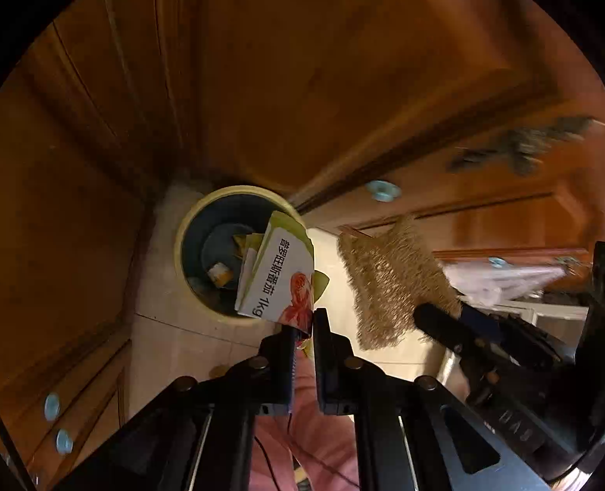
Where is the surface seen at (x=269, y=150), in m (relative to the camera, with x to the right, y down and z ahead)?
(-0.042, -0.122, 0.288)

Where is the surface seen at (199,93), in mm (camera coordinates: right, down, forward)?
(-108, -161, 199)

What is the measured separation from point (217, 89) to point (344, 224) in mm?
384

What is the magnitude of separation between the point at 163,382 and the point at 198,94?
63.3 cm

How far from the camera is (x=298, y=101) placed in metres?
0.189

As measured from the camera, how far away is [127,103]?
193 mm

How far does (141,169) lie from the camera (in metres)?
0.341

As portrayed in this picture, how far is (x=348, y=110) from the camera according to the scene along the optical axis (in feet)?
0.599

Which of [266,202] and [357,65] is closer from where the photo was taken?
[357,65]

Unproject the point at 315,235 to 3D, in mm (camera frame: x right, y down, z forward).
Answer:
(34, -27, 616)

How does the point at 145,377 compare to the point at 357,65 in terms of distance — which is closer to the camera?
the point at 357,65

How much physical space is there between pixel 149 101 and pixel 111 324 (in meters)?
0.412

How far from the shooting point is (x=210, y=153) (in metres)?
0.334

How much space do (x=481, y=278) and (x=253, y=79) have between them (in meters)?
0.634

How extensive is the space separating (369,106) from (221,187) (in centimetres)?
37.7

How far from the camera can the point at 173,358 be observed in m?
0.490

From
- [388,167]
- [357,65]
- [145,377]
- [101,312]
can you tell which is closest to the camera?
[357,65]

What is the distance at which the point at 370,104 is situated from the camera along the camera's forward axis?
166mm

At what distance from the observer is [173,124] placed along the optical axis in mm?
266

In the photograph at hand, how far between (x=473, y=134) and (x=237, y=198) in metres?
0.356

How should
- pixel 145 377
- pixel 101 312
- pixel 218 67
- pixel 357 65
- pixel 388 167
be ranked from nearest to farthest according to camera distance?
pixel 357 65
pixel 218 67
pixel 388 167
pixel 101 312
pixel 145 377

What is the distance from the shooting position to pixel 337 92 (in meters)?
0.164

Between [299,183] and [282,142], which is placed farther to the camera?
[299,183]
